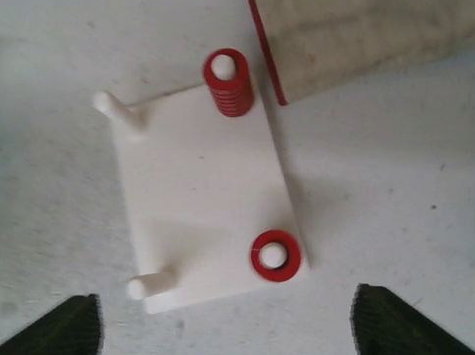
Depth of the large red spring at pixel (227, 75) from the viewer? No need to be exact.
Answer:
24 cm
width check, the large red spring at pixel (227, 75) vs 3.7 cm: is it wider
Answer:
nope
